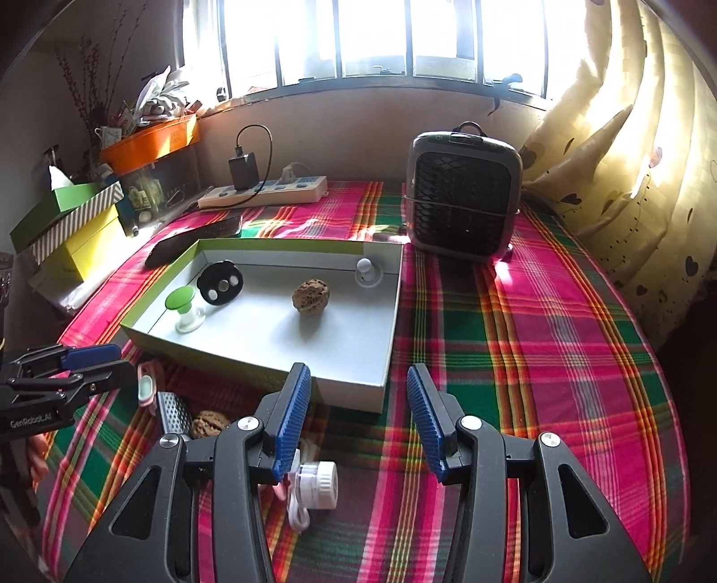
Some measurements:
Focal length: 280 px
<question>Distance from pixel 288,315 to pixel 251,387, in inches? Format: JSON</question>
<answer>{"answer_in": 3.0}</answer>
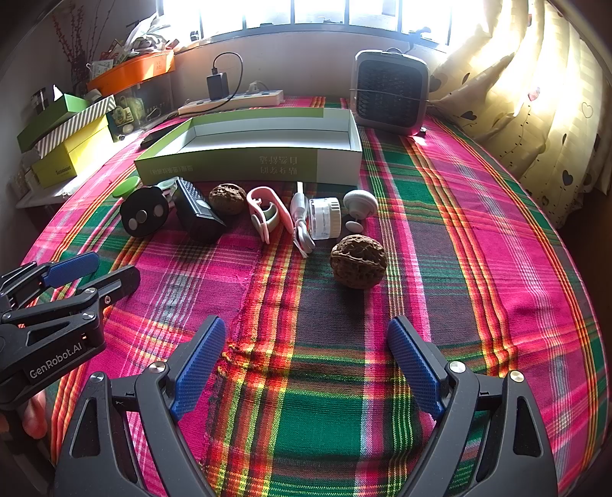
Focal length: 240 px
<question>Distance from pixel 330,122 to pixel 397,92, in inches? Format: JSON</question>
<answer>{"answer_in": 4.4}</answer>
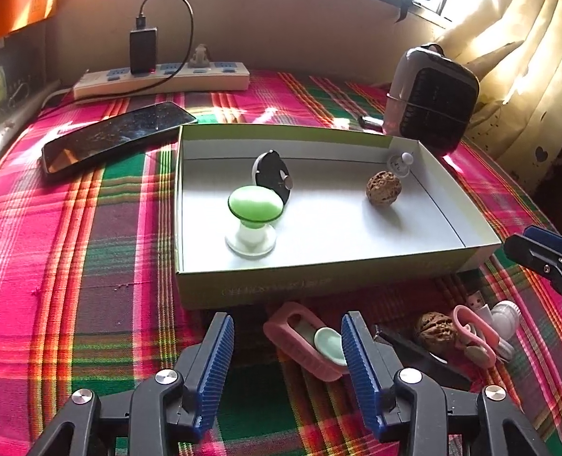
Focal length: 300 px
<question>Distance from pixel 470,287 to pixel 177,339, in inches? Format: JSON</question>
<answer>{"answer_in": 8.6}</answer>
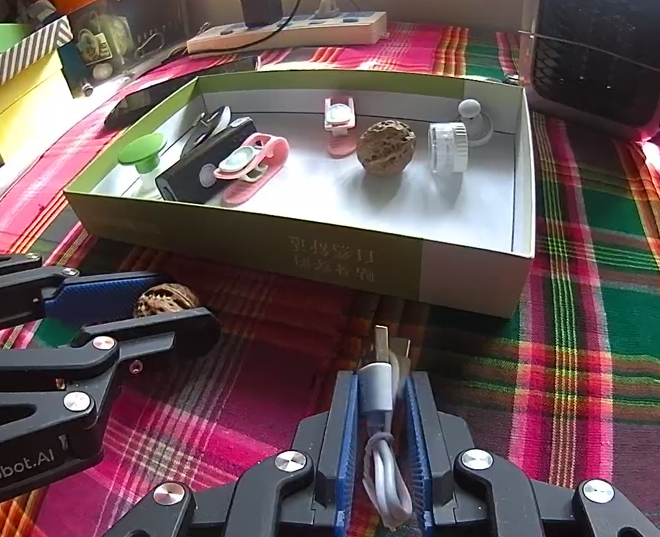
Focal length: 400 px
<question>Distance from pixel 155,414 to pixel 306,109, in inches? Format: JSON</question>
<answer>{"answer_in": 8.6}</answer>
